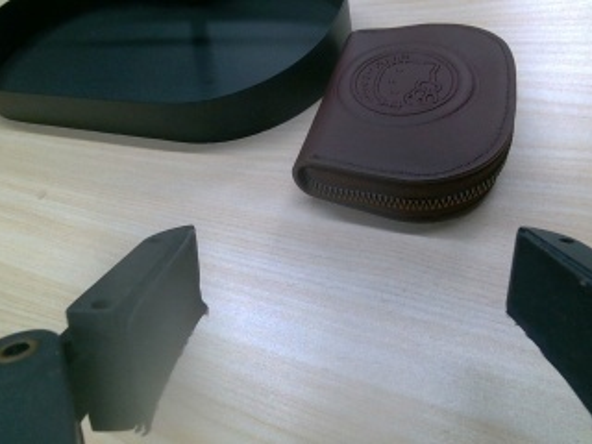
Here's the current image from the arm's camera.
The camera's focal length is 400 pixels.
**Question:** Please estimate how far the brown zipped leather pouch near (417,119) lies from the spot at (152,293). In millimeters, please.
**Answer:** 132 mm

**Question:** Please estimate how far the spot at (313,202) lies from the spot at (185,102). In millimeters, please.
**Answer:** 84 mm

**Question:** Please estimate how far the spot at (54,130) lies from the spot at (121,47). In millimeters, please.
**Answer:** 86 mm

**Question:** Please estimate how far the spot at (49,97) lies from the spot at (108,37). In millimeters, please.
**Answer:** 108 mm

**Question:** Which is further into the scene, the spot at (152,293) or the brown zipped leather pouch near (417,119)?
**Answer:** the brown zipped leather pouch near (417,119)

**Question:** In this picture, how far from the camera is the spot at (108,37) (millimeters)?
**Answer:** 324 mm

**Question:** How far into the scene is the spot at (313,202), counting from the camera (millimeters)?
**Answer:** 188 mm

